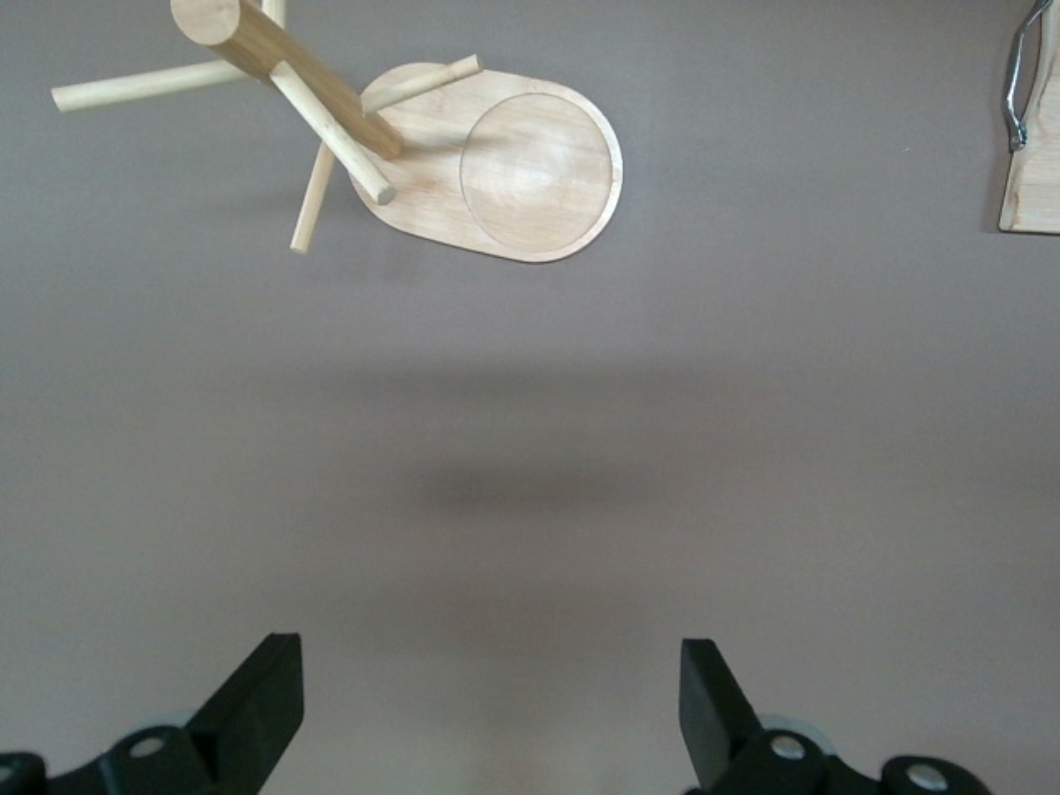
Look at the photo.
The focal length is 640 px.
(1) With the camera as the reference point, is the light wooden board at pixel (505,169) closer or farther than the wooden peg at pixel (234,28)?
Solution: Farther.
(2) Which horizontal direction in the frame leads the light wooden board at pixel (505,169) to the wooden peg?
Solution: Left.
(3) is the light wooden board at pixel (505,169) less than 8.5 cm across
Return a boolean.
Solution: False
